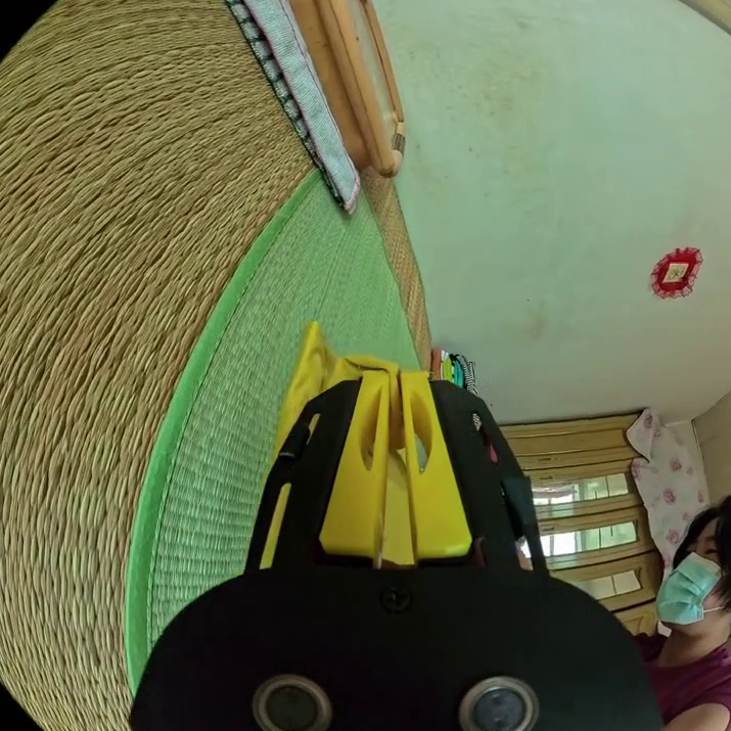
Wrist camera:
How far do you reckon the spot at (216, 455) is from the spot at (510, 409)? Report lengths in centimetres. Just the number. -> 222
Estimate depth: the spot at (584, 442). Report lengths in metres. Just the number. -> 1.86
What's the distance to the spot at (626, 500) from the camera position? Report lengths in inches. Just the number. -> 59
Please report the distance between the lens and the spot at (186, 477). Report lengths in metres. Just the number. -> 0.15
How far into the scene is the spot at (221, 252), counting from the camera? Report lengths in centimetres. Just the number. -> 19
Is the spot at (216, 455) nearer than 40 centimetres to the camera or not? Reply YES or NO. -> YES
